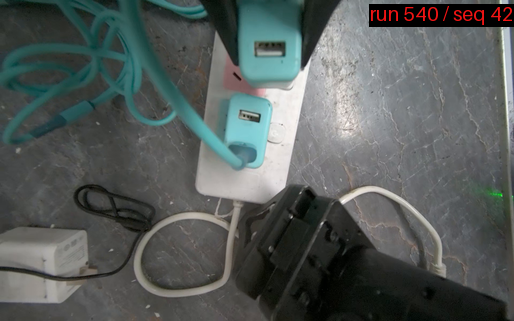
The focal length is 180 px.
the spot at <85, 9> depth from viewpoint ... 15 centimetres
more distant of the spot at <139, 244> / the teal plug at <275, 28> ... the spot at <139, 244>
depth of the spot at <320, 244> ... 9 centimetres
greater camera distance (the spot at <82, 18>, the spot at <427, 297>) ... the spot at <82, 18>
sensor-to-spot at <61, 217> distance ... 18 centimetres
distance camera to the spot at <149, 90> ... 17 centimetres
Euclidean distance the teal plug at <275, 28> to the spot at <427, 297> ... 11 centimetres
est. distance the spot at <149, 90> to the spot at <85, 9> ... 7 centimetres
